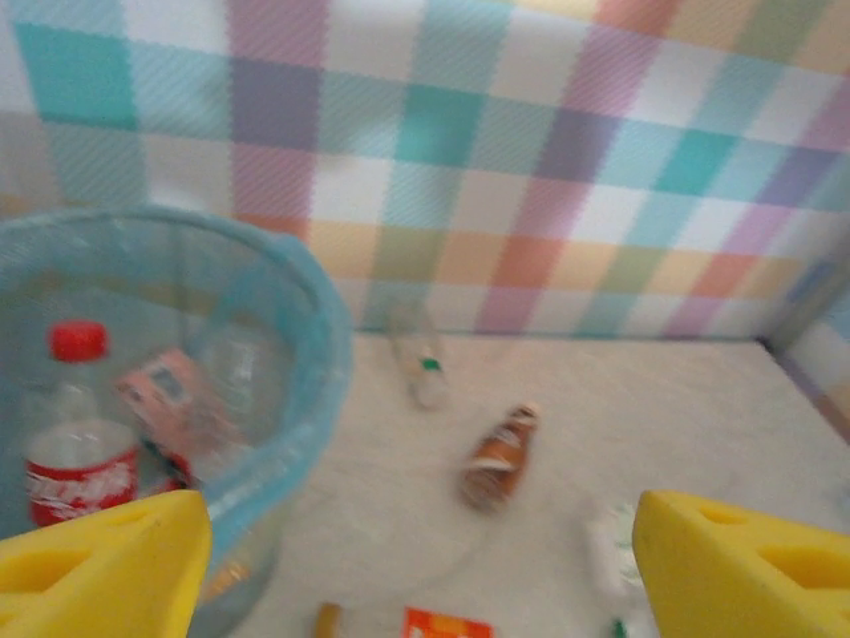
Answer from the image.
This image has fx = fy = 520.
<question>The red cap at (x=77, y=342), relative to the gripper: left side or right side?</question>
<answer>Left.</answer>
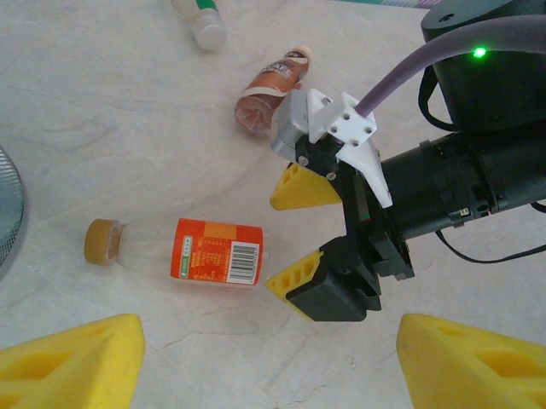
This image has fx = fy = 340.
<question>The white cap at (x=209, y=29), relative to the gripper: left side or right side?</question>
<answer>Left.</answer>
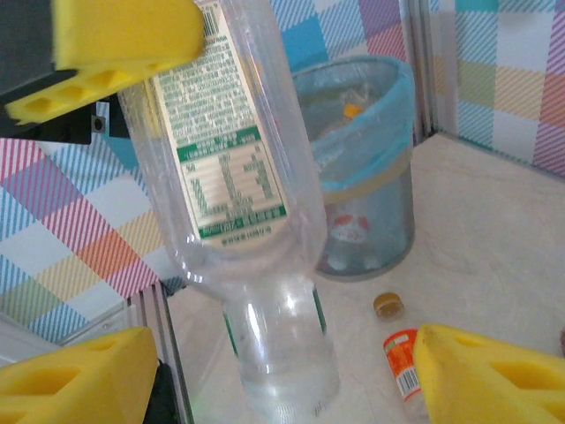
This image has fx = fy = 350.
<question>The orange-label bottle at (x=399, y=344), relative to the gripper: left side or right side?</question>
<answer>Right.</answer>
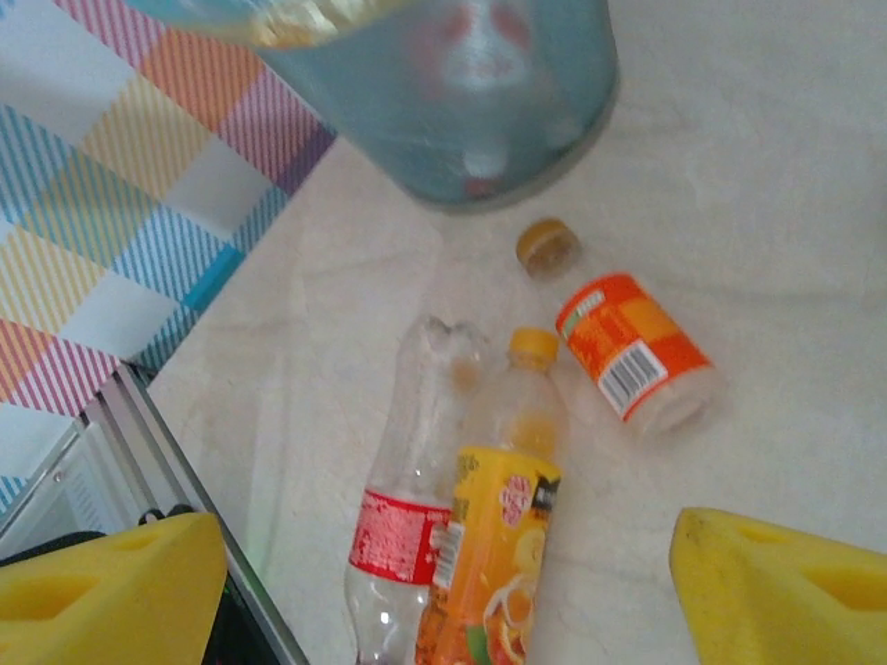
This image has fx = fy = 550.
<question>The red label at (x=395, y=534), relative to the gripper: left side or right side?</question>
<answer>Left.</answer>
